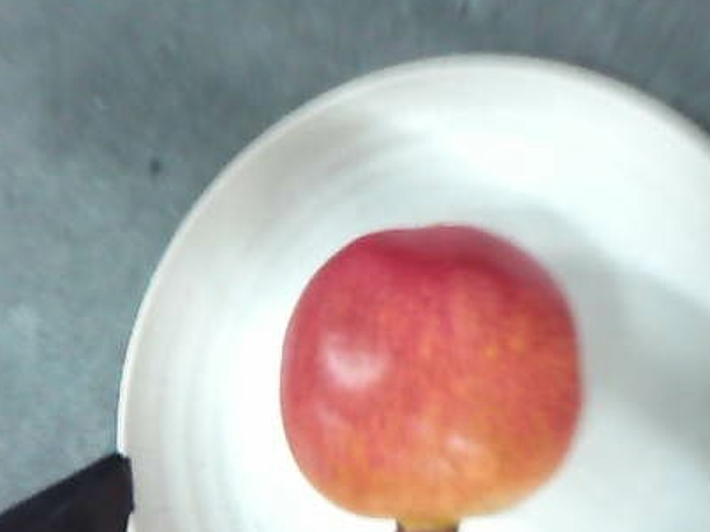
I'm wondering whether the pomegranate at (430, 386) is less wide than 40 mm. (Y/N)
N

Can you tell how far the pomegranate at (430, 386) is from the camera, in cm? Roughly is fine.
I'd estimate 18 cm.

